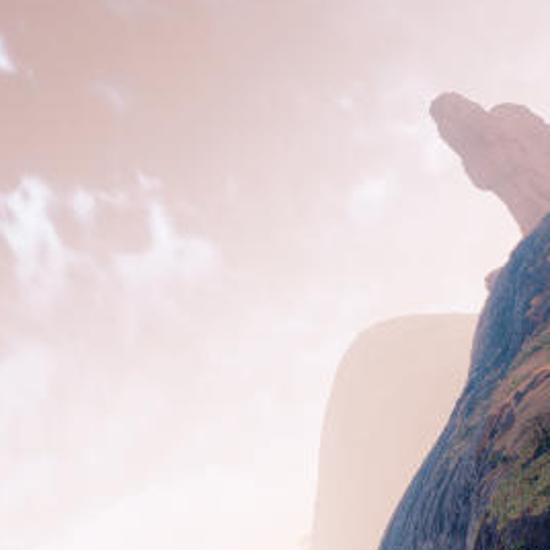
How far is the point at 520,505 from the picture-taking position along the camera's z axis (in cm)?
1918

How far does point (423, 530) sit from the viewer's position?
138 ft

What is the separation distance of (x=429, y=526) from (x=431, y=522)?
32 cm

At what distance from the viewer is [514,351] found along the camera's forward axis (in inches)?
2182

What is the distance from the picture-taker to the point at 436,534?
3873 centimetres

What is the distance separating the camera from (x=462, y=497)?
34.6 m

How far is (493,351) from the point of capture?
6264 cm

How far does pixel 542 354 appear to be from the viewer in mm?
38523

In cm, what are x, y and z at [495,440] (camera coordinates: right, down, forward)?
(933, 754, 3068)

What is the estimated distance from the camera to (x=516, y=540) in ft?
60.0

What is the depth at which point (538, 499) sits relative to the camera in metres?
18.5

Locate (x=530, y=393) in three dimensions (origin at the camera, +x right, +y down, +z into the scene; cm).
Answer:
(1101, 558, 3168)

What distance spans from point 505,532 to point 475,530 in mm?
4055

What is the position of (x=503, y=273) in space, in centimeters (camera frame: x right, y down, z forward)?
(2208, 57, 7211)
